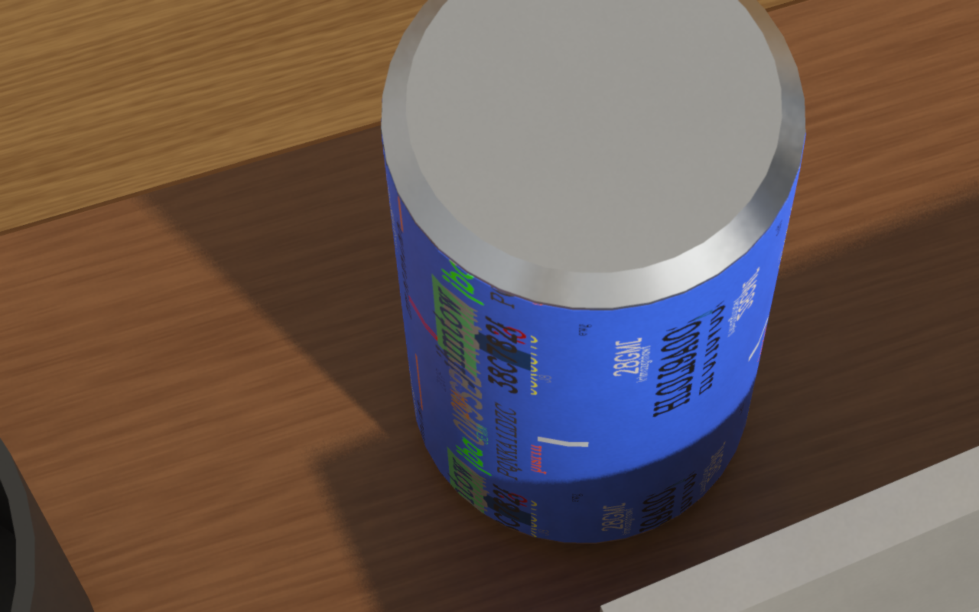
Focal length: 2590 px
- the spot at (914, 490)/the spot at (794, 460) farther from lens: The spot at (794, 460).
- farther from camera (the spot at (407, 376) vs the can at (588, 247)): The spot at (407, 376).
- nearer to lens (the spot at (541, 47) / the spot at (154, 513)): The spot at (541, 47).
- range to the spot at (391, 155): 40 centimetres.
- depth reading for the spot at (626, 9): 40 centimetres.
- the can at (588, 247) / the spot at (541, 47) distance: 3 centimetres.
